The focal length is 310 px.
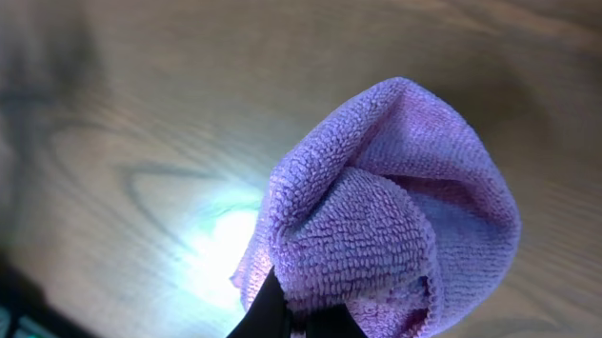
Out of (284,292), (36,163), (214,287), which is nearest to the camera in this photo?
(284,292)

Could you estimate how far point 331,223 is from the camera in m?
0.078

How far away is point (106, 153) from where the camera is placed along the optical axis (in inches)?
11.93

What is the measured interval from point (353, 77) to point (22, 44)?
359mm

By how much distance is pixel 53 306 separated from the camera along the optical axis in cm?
31.8

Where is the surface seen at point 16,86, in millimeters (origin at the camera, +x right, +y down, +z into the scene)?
(-311, -90, 330)

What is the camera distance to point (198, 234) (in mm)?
279

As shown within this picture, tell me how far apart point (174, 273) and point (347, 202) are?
0.840 feet

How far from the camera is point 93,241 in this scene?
1.005 feet

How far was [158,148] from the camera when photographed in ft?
0.949

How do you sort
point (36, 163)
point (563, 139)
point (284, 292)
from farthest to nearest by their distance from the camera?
point (36, 163) > point (563, 139) > point (284, 292)

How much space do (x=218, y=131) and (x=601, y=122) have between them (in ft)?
0.937

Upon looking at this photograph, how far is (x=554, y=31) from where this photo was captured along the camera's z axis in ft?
0.713

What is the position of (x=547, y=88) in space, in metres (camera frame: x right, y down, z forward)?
(0.174, -0.057, 0.218)

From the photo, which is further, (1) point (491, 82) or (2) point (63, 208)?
(2) point (63, 208)

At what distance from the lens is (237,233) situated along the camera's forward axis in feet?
0.888

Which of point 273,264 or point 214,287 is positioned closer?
point 273,264

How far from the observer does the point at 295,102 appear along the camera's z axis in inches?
10.22

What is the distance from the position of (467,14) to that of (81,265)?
417 mm

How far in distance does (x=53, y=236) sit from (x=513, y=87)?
443 mm

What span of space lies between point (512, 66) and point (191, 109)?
10.27 inches

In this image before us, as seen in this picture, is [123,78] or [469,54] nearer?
[469,54]

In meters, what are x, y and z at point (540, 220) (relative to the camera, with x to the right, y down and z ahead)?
(0.170, 0.036, 0.219)
